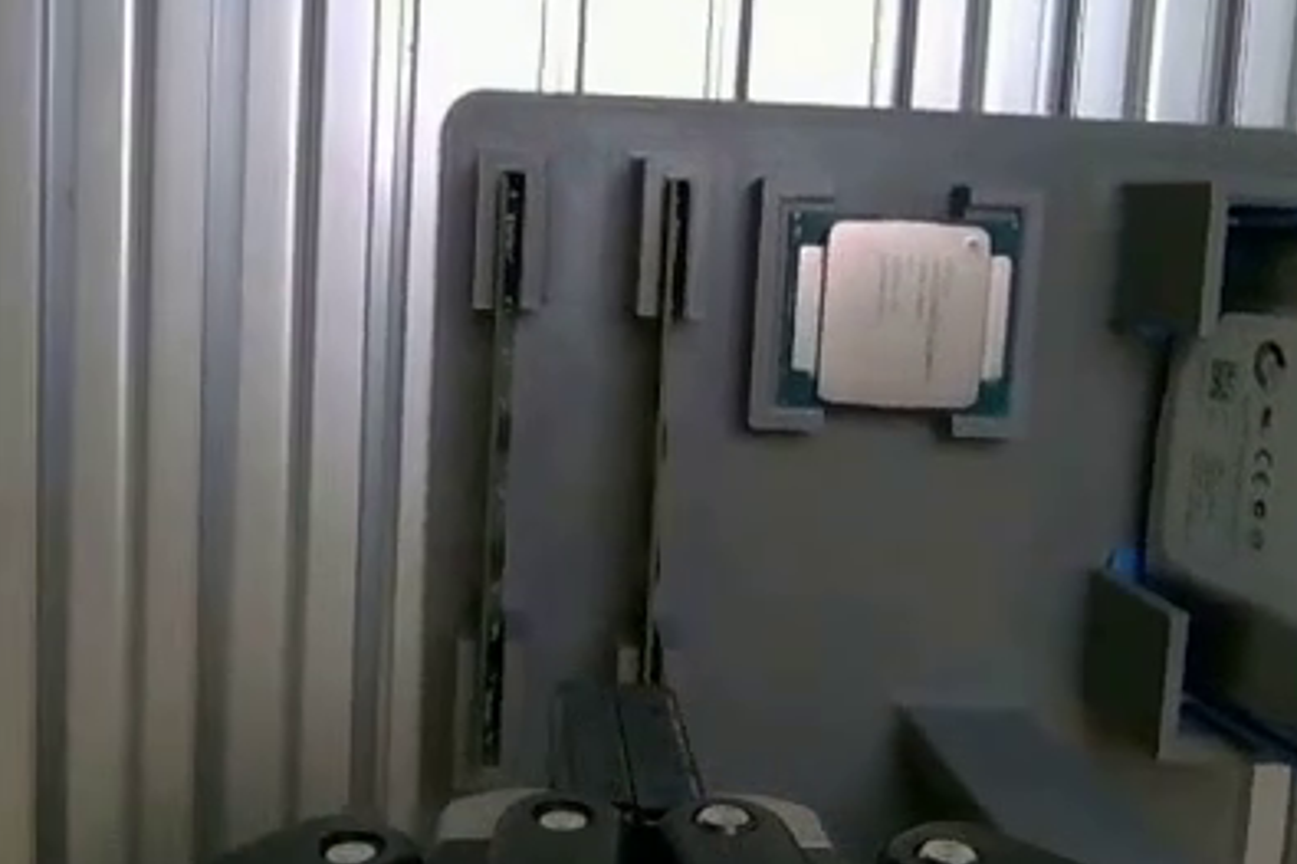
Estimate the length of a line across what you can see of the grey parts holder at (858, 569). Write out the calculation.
Actual size ≈ 17.1 cm
Edge pixels: (435, 419), (1140, 499)
Apparent size = √((1140 - 435)² + (499 - 419)²) = 710 px
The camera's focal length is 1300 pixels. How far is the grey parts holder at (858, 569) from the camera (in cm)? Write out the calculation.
Depth = focal length × actual size / apparent size = 1300 × 17.1 / 710 = 31.3 cm
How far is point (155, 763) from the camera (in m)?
0.321
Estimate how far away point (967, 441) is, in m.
0.308
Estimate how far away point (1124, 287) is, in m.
0.302
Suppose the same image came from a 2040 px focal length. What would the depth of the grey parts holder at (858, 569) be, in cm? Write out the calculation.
Depth = focal length × actual size / apparent size = 2040 × 17.1 / 710 = 49.1 cm
